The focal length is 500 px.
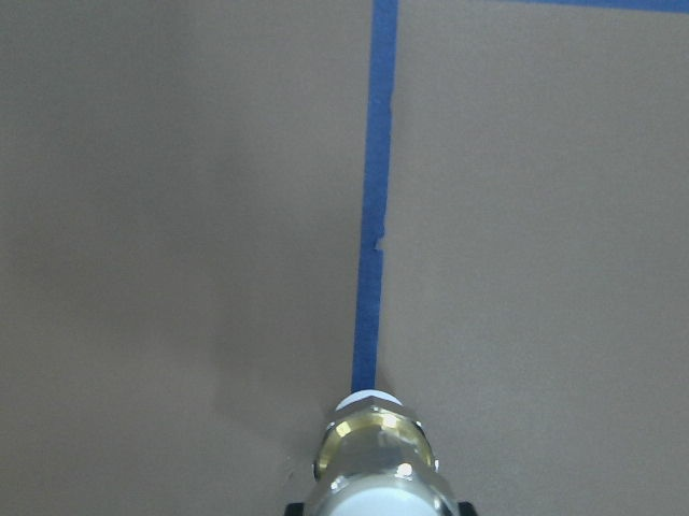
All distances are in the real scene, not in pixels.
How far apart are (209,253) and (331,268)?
50 millimetres

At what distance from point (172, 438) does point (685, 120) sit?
250 millimetres

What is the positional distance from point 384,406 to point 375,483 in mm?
52

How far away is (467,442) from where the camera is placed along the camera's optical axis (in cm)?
21.7

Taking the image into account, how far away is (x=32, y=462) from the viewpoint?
21.2 cm

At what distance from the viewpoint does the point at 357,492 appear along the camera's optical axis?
0.136 meters

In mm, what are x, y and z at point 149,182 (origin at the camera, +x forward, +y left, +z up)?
(199, 78, 31)

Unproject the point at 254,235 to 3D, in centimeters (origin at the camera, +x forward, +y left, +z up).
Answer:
(20.3, 3.7, 1.0)

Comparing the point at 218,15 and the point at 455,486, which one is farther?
the point at 455,486

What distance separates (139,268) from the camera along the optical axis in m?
0.203

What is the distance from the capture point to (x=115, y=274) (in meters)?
0.203

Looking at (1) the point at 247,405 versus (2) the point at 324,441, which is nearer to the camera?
(2) the point at 324,441

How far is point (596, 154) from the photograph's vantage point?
0.203m

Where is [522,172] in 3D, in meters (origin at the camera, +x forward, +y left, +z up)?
(0.203, -0.072, 0.036)

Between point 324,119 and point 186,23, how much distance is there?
2.52 inches

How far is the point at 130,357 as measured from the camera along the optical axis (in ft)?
0.681

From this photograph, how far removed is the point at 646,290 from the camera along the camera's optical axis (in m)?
0.211

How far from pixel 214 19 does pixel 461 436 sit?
19.9 centimetres

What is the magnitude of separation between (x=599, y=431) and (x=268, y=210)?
0.172m

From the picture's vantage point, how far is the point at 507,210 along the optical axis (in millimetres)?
205
